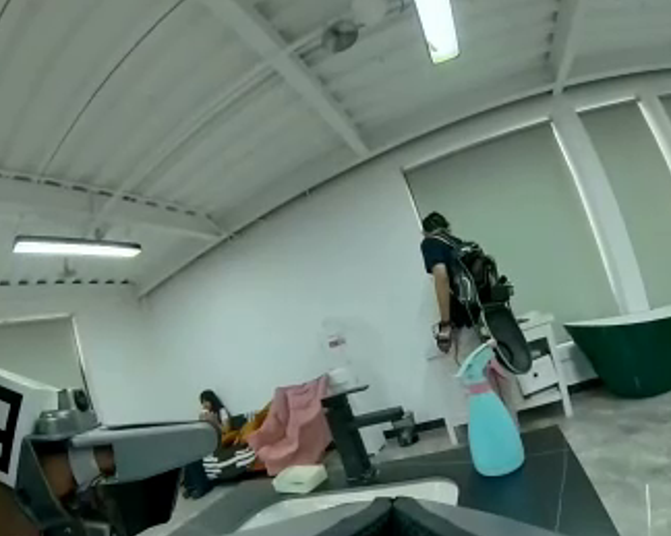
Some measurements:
I want to know how far the spot at pixel (535, 371) is from the camera.
(1) 1.94 metres
(2) 2.74 metres
=> 1
In this picture, how far from the camera is the spot at pixel (361, 207)?
(1) 1.94 metres
(2) 3.25 metres
=> 2
distance from camera to the spot at pixel (303, 414)?
(1) 1.56 metres
(2) 2.43 metres
=> 2
